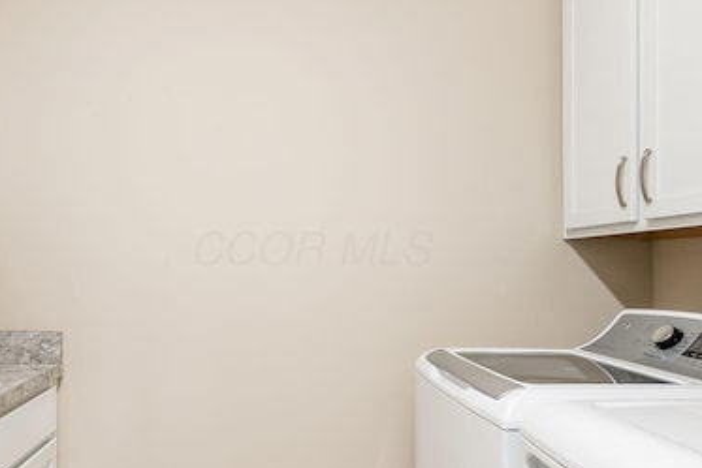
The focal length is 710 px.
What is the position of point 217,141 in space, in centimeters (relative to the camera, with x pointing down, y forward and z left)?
(-29, 219, 42)

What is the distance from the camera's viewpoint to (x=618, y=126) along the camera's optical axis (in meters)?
1.89

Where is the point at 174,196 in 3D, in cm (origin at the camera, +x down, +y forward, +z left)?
(-12, 217, 55)

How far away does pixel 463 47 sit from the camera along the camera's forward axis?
2.25m

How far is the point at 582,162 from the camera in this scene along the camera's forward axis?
2.11m

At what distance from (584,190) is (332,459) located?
1109 mm

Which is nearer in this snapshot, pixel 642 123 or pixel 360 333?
pixel 642 123

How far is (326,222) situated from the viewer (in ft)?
7.27

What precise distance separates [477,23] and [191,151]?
0.98m

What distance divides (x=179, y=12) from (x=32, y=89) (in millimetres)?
511

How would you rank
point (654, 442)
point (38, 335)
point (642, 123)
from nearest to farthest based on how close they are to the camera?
point (654, 442) → point (642, 123) → point (38, 335)

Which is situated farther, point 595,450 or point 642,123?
point 642,123

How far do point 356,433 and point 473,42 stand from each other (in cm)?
128

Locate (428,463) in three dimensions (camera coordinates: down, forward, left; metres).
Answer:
(0.58, 1.80, -0.19)

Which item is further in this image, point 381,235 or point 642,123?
point 381,235

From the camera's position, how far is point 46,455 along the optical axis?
6.54 feet

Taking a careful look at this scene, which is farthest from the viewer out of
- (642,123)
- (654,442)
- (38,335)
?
(38,335)

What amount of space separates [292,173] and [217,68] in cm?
40

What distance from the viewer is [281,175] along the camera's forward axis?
221 cm

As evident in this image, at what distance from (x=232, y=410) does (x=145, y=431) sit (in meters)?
0.27

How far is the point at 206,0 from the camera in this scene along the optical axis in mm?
2197

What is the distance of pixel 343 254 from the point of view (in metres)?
2.22

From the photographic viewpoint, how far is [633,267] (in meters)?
2.30
